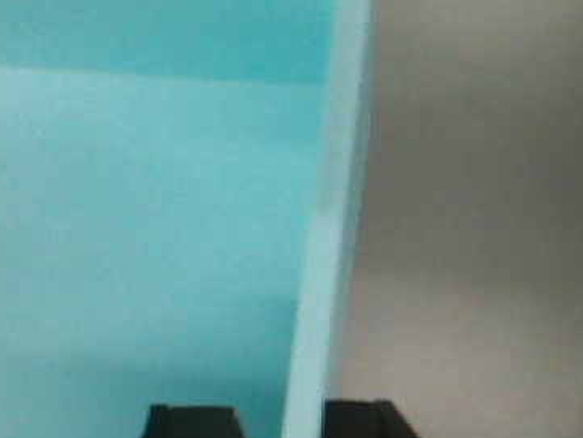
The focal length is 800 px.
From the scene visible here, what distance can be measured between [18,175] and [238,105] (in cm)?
6.2

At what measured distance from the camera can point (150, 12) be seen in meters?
0.201

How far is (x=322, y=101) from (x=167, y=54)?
2.33 inches

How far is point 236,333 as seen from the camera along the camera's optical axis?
8.24 inches

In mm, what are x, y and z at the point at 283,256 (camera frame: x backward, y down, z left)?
(-222, 10, 2)

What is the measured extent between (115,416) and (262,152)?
7.8 cm

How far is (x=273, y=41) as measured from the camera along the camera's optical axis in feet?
0.677

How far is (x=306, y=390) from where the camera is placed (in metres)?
0.096

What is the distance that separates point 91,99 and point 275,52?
55 millimetres

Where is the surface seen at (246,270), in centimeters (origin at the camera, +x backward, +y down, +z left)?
(-21.0, 1.4, 1.2)

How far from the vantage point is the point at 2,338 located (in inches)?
7.76

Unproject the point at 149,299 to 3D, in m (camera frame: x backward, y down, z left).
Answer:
(-0.198, 0.020, 0.035)

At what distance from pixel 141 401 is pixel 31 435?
0.093 ft

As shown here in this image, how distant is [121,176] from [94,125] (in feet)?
0.064

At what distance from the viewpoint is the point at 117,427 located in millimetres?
199

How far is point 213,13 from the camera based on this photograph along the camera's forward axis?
0.652ft

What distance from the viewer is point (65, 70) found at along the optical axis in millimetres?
222

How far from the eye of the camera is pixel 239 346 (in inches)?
8.24
